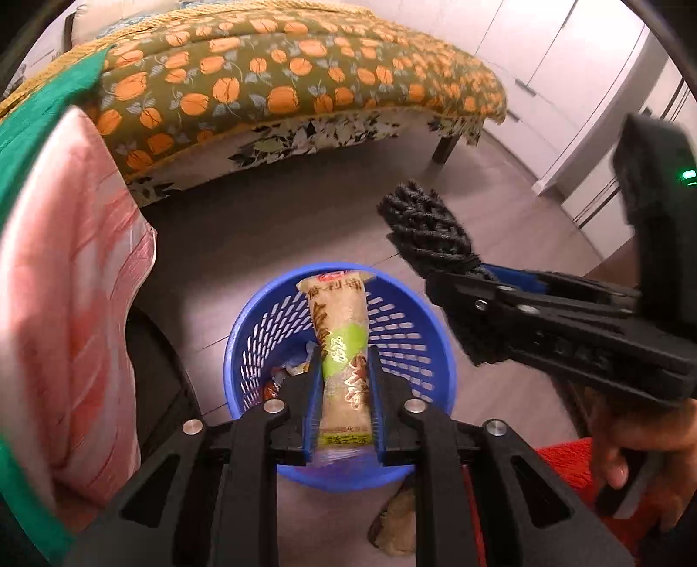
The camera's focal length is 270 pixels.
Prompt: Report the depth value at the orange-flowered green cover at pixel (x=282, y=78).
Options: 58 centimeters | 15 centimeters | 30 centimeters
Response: 30 centimeters

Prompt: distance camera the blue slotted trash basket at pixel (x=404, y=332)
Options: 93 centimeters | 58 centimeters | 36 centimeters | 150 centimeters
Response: 36 centimeters

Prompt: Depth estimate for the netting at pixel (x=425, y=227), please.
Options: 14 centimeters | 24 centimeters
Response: 14 centimeters

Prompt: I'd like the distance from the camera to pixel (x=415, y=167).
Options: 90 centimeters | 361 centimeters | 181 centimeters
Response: 90 centimeters

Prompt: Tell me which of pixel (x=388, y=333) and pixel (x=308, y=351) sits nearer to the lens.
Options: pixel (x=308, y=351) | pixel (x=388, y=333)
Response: pixel (x=388, y=333)

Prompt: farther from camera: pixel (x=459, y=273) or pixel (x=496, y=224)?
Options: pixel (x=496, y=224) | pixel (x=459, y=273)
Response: pixel (x=496, y=224)

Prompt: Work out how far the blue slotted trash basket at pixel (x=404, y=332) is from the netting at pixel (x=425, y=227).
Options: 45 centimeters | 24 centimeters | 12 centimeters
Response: 24 centimeters

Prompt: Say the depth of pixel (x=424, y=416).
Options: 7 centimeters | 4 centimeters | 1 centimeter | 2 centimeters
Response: 7 centimeters

